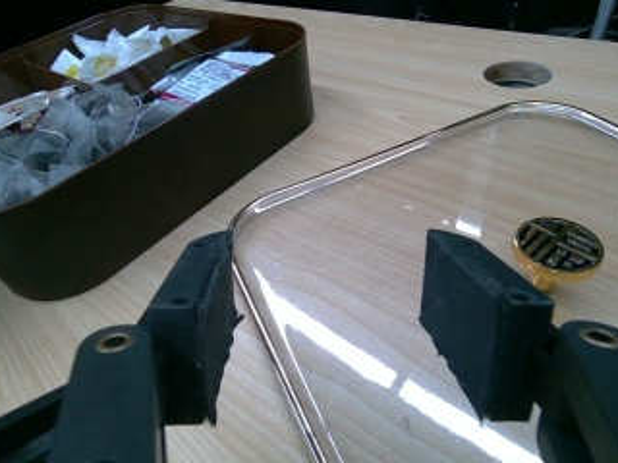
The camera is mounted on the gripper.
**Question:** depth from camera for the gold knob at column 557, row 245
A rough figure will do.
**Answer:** 17 cm

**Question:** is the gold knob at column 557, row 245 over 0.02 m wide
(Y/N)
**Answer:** Y

